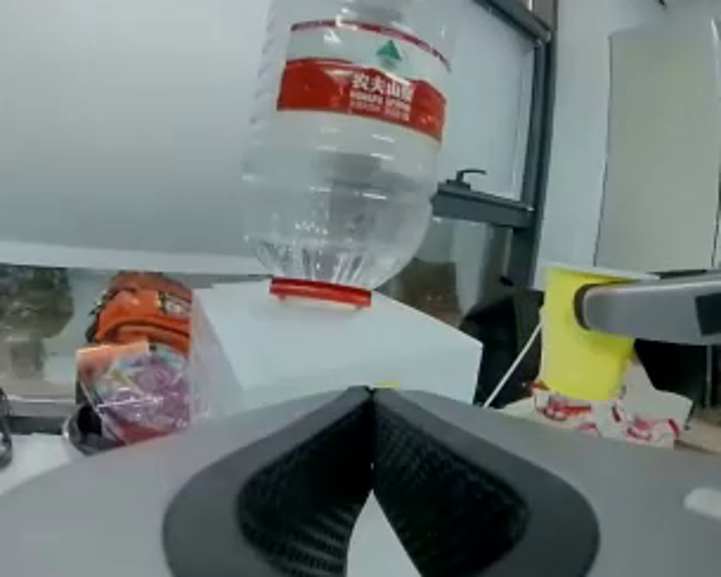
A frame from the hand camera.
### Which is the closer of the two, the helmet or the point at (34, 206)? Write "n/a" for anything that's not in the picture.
n/a

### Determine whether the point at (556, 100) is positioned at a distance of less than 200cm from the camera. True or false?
true

